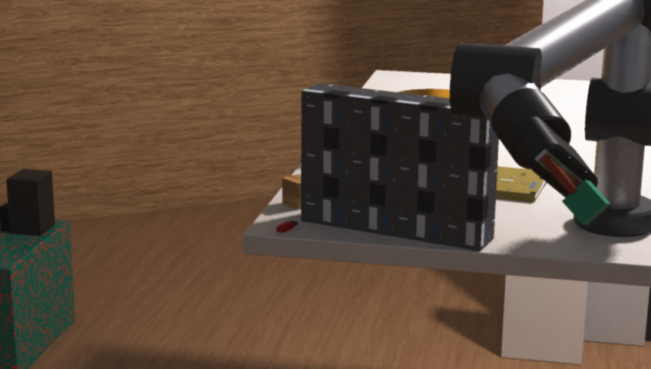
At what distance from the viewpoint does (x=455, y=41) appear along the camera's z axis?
16.091 feet

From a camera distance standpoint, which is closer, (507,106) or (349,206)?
(507,106)

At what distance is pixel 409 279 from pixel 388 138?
7.466 ft

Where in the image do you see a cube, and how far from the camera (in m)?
[586,202], 1.328 m

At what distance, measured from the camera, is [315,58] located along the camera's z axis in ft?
15.405

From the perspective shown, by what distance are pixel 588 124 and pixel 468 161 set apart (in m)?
0.198

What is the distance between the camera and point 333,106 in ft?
5.787

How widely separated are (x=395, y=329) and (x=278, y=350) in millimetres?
368

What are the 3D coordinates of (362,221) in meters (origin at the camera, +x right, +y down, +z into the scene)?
(0.054, 0.053, 1.792)

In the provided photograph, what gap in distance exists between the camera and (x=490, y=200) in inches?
68.19

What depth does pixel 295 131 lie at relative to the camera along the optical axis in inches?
187.00

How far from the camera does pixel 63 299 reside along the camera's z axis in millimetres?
3530

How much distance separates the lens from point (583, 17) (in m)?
1.630

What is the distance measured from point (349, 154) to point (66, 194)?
9.418 feet

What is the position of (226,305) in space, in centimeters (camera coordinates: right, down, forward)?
(-29.8, 36.6, 376.0)

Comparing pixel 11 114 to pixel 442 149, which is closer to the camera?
pixel 442 149

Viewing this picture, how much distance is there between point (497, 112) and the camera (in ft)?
4.771

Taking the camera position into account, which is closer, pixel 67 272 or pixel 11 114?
pixel 67 272
